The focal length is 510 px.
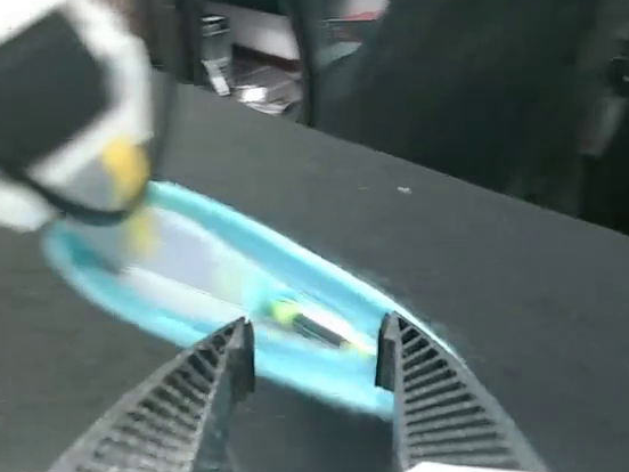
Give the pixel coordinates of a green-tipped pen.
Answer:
(303, 320)

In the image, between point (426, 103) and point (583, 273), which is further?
point (426, 103)

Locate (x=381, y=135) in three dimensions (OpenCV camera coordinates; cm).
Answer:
(9.7, -14.6, 74.9)

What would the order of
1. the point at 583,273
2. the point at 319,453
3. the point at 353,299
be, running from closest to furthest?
the point at 353,299
the point at 319,453
the point at 583,273

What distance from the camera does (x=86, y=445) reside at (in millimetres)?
86

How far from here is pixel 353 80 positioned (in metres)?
0.74

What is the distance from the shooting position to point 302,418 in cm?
27.1

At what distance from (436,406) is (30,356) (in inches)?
10.81

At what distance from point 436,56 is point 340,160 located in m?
0.30

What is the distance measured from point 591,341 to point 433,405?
26.1cm

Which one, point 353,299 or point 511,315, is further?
point 511,315

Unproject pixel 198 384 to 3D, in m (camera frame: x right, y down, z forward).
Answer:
(-0.024, 0.031, 0.107)

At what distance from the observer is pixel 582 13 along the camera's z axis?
580 mm

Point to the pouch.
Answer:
[190,261]

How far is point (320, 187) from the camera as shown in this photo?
43.2 cm

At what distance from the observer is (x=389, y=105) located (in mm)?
730

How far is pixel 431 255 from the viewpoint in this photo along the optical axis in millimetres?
370

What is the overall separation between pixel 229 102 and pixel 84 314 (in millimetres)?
307

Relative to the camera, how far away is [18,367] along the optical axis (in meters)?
0.29
